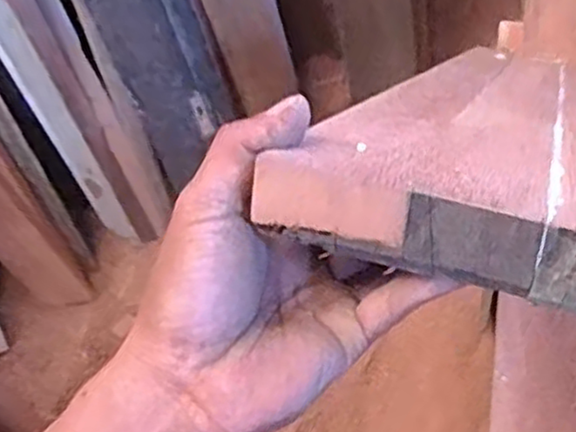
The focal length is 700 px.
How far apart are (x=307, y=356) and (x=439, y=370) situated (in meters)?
1.229

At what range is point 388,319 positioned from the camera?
0.940ft

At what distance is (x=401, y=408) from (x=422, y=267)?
4.143 feet

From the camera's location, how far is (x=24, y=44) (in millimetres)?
1435

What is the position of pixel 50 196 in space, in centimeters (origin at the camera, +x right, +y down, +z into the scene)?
(-49.5, -3.0, 171.1)

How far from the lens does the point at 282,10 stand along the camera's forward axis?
1513 millimetres

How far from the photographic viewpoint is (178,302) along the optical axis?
0.264 m

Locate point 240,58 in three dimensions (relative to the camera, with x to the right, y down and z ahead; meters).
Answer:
(-0.077, -0.300, 1.479)

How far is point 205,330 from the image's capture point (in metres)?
0.263

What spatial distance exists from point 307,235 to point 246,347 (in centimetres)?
4.8

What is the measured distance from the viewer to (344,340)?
11.51 inches

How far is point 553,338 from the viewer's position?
0.745 m

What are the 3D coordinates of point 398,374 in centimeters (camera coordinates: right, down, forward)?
(23.7, 34.1, 147.5)

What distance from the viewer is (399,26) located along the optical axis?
53.69 inches

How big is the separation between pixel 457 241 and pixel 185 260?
9.8cm

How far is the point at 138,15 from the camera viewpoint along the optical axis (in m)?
1.161
